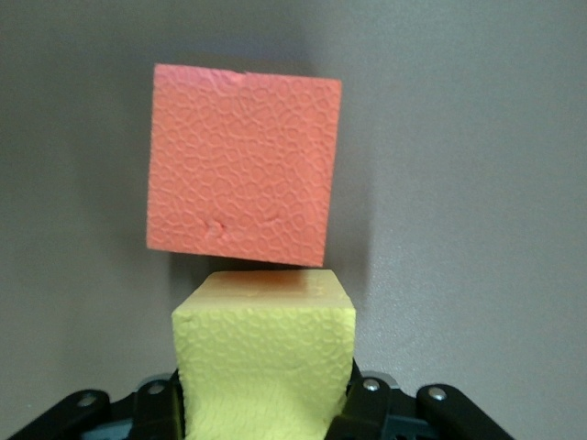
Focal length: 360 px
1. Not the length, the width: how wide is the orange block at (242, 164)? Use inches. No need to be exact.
about 2 in
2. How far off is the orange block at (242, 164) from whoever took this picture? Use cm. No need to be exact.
about 11 cm
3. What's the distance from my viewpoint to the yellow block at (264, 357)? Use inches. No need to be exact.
about 4 in
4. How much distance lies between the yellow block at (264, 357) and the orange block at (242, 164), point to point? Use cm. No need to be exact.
about 6 cm
